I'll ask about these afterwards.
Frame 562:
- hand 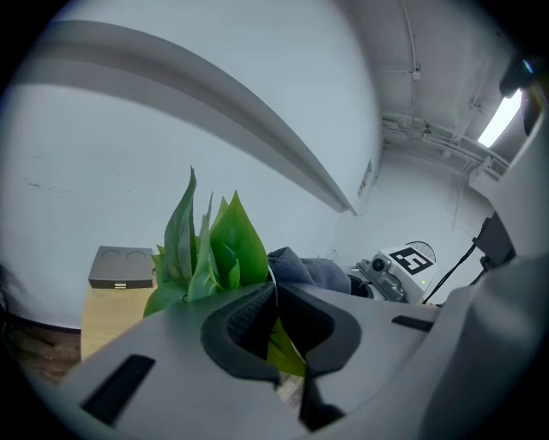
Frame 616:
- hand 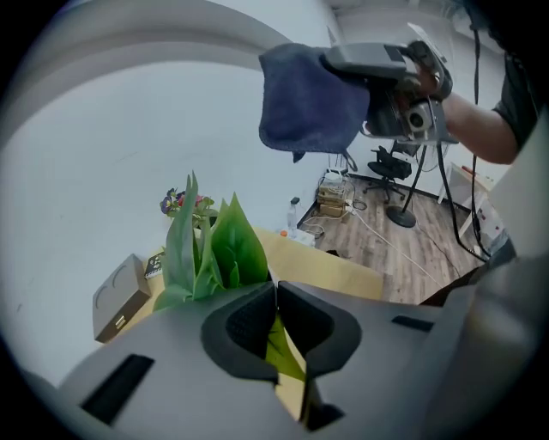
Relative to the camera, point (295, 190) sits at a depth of 107.0 cm.
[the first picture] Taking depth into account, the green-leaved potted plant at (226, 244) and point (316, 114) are 74.2 cm apart.
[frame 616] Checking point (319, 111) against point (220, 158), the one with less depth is point (319, 111).
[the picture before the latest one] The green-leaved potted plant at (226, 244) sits 10.9 cm from the camera.
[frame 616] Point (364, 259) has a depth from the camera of 102.2 cm.
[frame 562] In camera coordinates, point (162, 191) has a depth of 39.4 cm.
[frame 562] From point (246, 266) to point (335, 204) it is 169.9 cm.
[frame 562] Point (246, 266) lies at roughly 10.9 cm from the camera.
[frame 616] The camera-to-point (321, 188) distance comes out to 145.7 cm.
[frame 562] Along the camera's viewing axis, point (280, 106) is 39.4 cm out.
